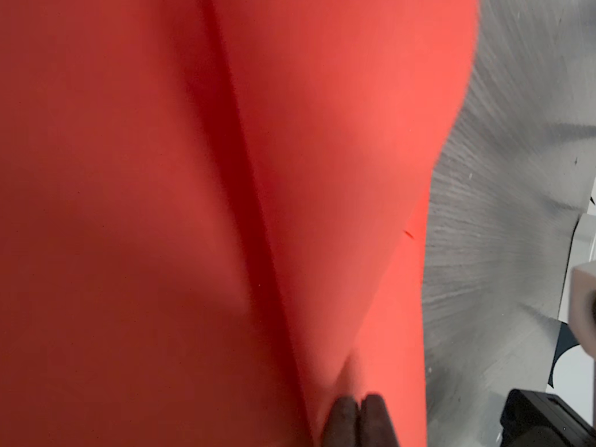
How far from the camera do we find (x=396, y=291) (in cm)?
10.4

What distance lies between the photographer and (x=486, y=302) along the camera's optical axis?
0.188 m

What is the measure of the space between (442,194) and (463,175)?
0.057 feet

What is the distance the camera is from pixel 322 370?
8.8cm

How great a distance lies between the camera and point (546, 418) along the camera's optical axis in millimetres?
151

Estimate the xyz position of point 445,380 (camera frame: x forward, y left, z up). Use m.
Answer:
(0.162, -0.065, -0.063)

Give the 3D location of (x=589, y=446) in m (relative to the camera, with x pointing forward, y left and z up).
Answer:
(0.137, -0.112, -0.080)

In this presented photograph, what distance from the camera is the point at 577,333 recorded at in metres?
0.134

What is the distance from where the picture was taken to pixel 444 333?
149 mm

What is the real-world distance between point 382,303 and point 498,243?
11.7 centimetres

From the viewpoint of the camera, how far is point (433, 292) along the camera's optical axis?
0.429ft

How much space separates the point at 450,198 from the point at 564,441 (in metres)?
0.104

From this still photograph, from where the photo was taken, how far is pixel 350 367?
0.095 meters

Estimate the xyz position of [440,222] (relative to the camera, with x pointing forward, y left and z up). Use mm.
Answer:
(122, -48, 0)

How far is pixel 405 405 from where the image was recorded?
0.127 meters
